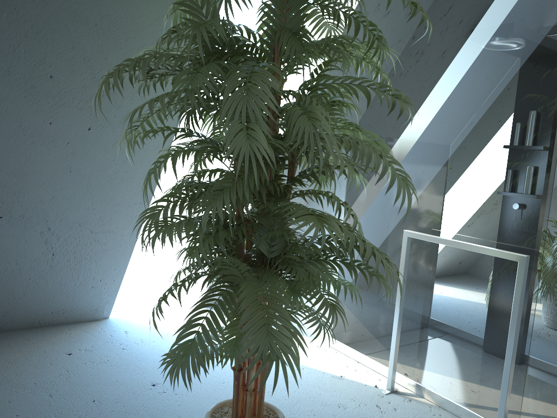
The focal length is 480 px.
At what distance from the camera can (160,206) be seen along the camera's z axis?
1.43m

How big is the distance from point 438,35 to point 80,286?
8.07 ft

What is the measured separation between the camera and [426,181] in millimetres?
2501

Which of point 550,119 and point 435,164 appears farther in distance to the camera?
point 435,164

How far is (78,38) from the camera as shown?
186cm

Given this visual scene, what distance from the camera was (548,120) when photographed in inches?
79.0

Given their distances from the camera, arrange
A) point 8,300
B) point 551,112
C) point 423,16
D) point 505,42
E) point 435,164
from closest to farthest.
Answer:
point 423,16, point 551,112, point 505,42, point 435,164, point 8,300

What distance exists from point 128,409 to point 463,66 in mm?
2235

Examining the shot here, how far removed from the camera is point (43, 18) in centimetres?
176

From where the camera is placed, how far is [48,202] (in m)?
2.36

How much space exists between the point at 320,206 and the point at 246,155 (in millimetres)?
2047

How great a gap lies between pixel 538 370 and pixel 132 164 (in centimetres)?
271

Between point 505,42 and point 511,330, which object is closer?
point 511,330

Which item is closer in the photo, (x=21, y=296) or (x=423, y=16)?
(x=423, y=16)

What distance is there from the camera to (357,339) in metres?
2.90

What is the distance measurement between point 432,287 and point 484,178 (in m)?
0.62

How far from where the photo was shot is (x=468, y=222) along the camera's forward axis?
7.56ft

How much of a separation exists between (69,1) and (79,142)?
643mm

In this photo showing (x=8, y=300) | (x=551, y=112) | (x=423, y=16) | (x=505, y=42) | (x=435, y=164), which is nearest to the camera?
(x=423, y=16)

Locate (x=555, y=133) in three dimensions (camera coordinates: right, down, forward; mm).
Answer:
(1139, -312, 1982)

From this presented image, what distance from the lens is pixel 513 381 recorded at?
83.5 inches

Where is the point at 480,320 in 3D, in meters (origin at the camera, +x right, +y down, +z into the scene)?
(0.94, 0.52, 2.25)

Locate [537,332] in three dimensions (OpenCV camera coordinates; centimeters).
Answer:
(162, 78, 303)
